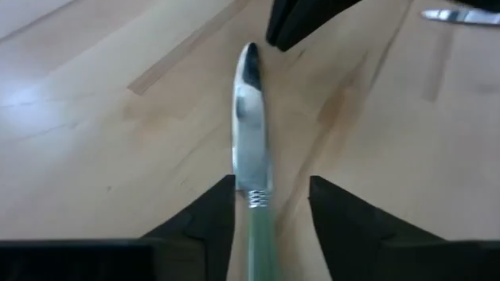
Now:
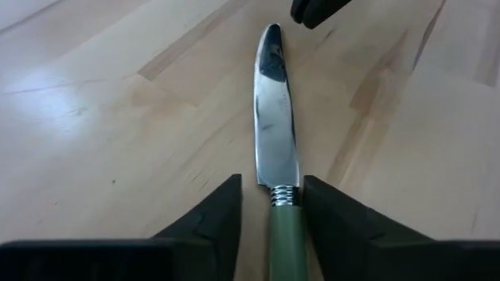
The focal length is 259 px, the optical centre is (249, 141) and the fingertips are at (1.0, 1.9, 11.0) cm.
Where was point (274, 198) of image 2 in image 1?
[249, 202]
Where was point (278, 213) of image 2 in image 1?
[253, 215]
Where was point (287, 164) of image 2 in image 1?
[261, 170]
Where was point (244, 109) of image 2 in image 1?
[225, 121]
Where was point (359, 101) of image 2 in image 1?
[324, 116]
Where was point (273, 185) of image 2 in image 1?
[249, 190]
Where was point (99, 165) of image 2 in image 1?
[93, 173]
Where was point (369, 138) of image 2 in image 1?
[331, 148]
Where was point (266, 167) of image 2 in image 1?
[244, 173]
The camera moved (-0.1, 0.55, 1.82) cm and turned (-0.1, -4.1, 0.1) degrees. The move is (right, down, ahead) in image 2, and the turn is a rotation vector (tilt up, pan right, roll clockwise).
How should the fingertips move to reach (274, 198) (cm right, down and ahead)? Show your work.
Match in image 1: (249, 202)
Lens distortion: small
Corrected for the turn = (249, 202) rotated by (0.1, 4.1, -0.1) degrees = (268, 202)
Shift in x = 268 - 274 = -6 px, too small to triangulate
Estimated depth ≈ 10.3 cm
Right of the camera = (x - centre x) * depth / focal length = (274 - 249) * 10.3 / 259 = 1.0 cm
Down from the camera = (y - centre y) * depth / focal length = (198 - 141) * 10.3 / 259 = 2.3 cm
Offset = (right, down, depth) - fingertips = (1.0, 2.3, 10.3) - (1.0, 1.9, 11.0) = (0.0, 0.4, -0.7) cm
Between the fingers? yes
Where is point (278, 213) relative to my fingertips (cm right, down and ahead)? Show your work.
Match in image 1: (253, 215)
Lens distortion: small
Corrected for the turn = (253, 215) rotated by (0.1, 4.1, -0.1) degrees = (272, 215)
Shift in x = 272 - 278 = -6 px, too small to triangulate
Estimated depth ≈ 9.8 cm
Right of the camera = (x - centre x) * depth / focal length = (278 - 249) * 9.8 / 259 = 1.1 cm
Down from the camera = (y - centre y) * depth / focal length = (213 - 141) * 9.8 / 259 = 2.7 cm
Offset = (right, down, depth) - fingertips = (1.1, 2.7, 9.8) - (1.0, 1.9, 11.0) = (0.1, 0.8, -1.2) cm
Between the fingers? yes
